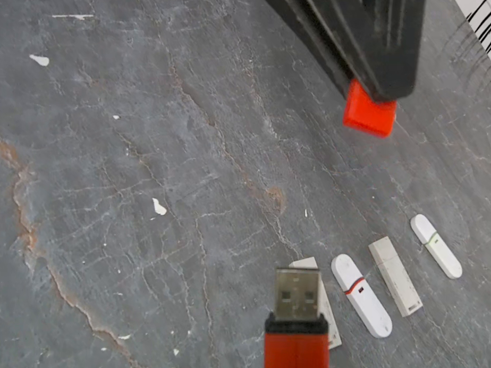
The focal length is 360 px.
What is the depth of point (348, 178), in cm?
30.6
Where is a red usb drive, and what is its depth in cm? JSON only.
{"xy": [295, 324], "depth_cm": 9.2}
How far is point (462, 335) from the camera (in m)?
0.29
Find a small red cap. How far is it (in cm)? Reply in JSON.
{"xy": [369, 117], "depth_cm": 12.3}
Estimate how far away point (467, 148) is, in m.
0.41
